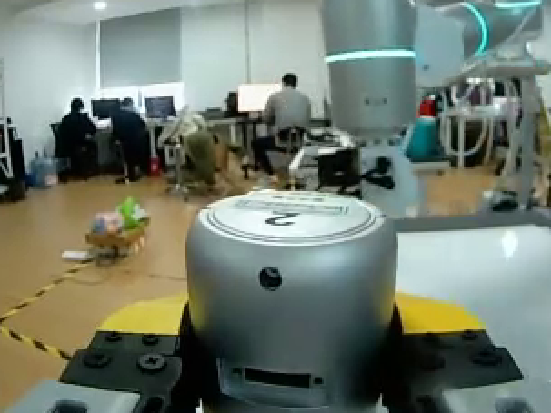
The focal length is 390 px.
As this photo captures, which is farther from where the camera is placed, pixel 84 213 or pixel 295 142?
pixel 295 142

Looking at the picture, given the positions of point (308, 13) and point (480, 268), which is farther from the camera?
point (308, 13)

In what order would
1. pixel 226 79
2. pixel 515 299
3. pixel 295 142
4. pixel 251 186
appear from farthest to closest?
pixel 226 79 > pixel 251 186 > pixel 295 142 > pixel 515 299

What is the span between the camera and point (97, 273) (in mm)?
2326

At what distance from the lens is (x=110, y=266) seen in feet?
7.999

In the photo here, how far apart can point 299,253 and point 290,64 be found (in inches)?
201.80

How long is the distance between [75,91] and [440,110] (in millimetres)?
5257

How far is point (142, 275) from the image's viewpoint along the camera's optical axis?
91.58 inches

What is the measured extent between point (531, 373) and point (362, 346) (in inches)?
14.77

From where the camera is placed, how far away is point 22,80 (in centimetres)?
419.9

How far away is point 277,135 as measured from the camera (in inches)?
159.67

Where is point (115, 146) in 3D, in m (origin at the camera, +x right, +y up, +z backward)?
(-2.312, 0.785, -5.170)

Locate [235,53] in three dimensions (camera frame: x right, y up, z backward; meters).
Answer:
(-0.565, 2.058, -4.927)

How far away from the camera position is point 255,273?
7.6cm

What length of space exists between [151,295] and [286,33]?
3.932m

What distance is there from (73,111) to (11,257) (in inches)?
121.90

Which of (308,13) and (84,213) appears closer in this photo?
(84,213)

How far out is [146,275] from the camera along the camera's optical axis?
7.681ft

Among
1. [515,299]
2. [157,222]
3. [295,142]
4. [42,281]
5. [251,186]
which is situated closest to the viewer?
[515,299]

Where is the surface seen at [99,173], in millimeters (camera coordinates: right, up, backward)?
(-2627, 394, -5314)

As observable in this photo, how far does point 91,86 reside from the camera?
5.373 metres

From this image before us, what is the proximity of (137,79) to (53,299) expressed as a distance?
412.1 cm

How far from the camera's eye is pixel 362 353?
0.081 m
